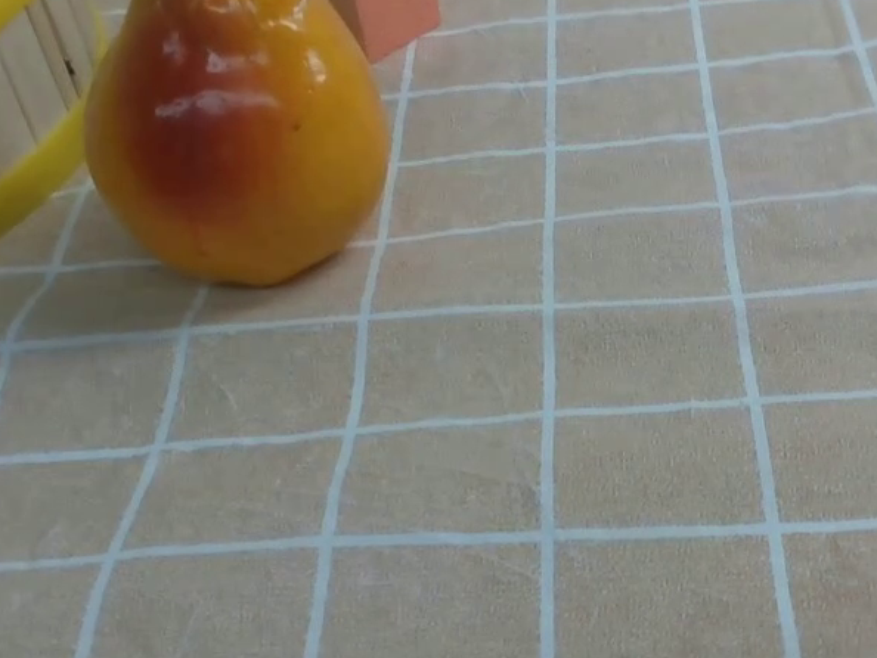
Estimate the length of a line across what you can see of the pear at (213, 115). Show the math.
True size ≈ 7.6 cm
Edges: (106, 204), (337, 13)
Apparent size = √((337 - 106)² + (204 - 13)²) = 300 px
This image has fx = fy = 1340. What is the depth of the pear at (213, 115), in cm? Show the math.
Distance = focal length × true size / apparent size = 1340 × 7.6 / 300 = 33.9 cm
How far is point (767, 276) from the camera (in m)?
0.340
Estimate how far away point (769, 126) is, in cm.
38.8
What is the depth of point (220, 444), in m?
0.322
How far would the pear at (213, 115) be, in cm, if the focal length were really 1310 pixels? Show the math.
Distance = focal length × true size / apparent size = 1310 × 7.6 / 300 = 33.2 cm
